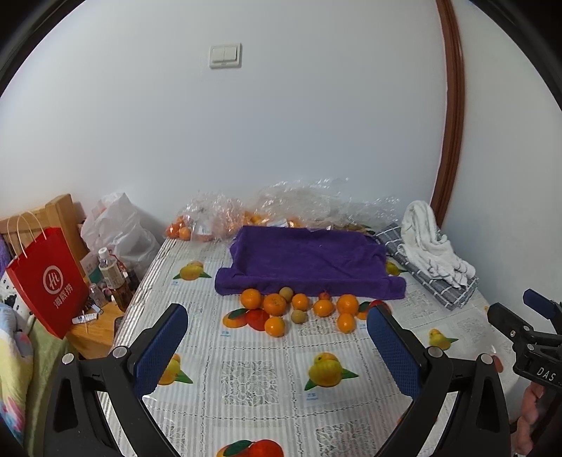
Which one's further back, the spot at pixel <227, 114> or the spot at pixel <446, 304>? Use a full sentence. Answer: Of the spot at pixel <227, 114> and the spot at pixel <446, 304>, the one with the larger depth is the spot at pixel <227, 114>.
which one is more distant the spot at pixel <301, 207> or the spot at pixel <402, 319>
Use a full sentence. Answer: Of the pair the spot at pixel <301, 207> and the spot at pixel <402, 319>, the one farther out is the spot at pixel <301, 207>.
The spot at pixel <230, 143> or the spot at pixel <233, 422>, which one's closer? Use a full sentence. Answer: Of the spot at pixel <233, 422> and the spot at pixel <230, 143>, the one in front from the camera's view is the spot at pixel <233, 422>.
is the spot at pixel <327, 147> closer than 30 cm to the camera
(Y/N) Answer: N
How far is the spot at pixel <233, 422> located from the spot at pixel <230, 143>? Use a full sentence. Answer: The spot at pixel <230, 143> lies at a distance from the spot at pixel <233, 422> of about 63.3 cm.
